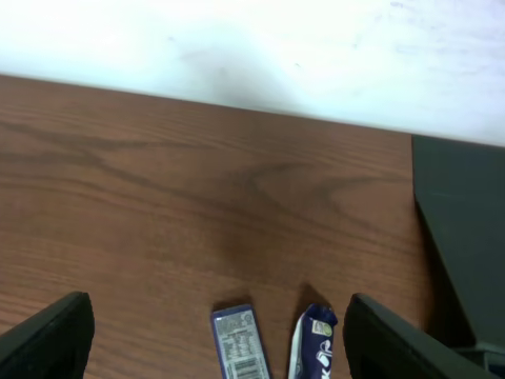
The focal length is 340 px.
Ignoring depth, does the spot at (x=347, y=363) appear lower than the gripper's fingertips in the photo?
Yes.
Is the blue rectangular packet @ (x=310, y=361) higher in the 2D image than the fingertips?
No.
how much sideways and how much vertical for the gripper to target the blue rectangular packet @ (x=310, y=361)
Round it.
Right by 8 centimetres; down by 18 centimetres.
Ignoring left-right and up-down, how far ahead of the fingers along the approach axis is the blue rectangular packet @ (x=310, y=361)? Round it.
Roughly 12 centimetres.
